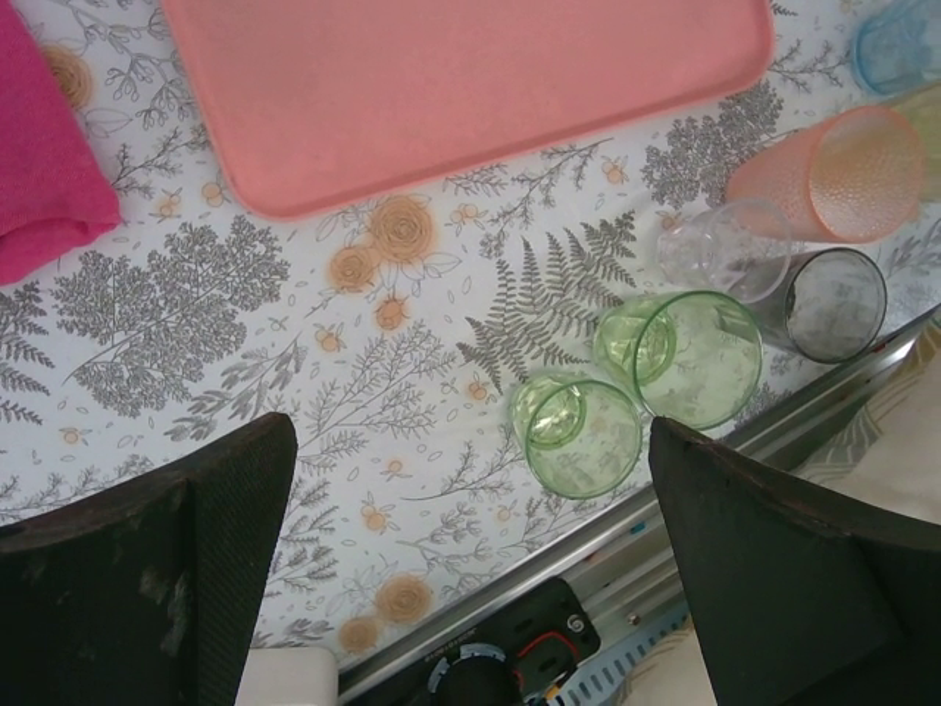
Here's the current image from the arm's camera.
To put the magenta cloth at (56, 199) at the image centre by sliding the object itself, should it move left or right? right
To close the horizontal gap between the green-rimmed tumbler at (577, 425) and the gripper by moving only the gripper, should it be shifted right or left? right
